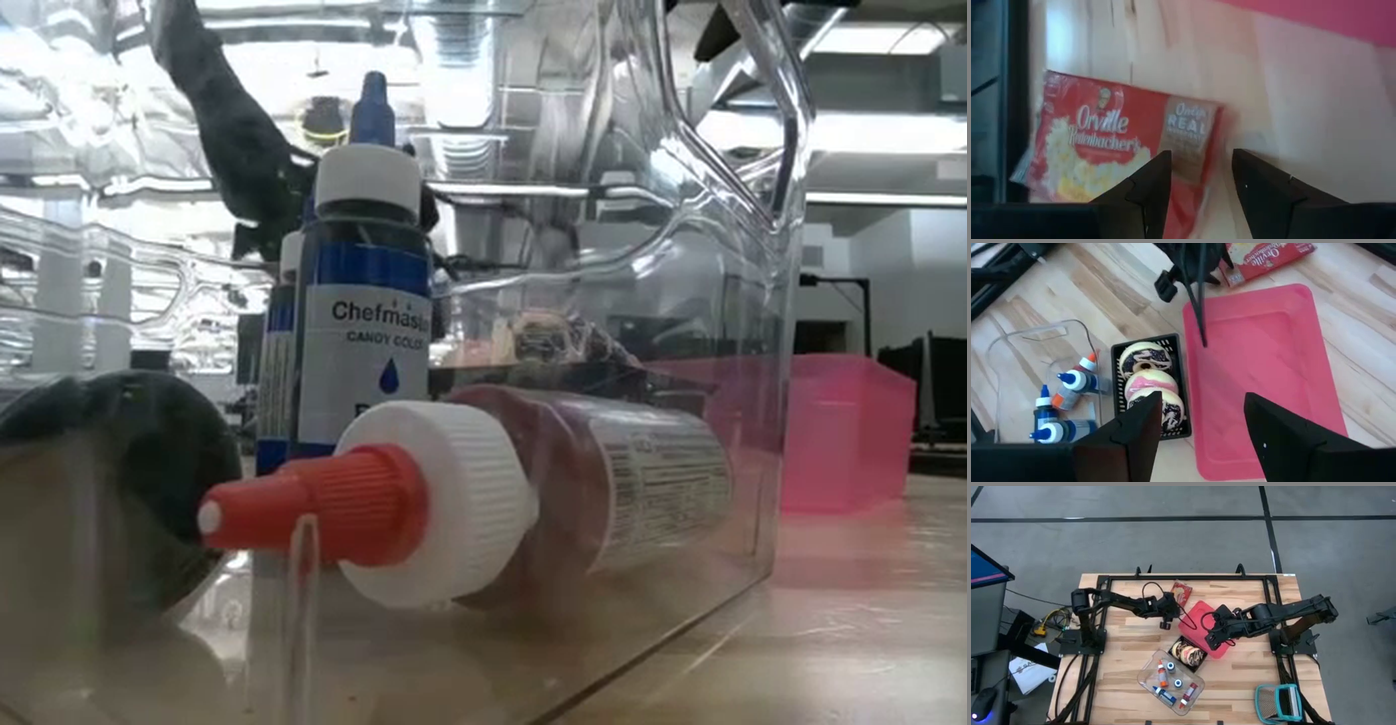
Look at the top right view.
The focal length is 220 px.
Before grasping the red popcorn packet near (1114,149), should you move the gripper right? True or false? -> false
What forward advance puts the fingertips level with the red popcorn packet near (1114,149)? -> The red popcorn packet near (1114,149): 3 cm.
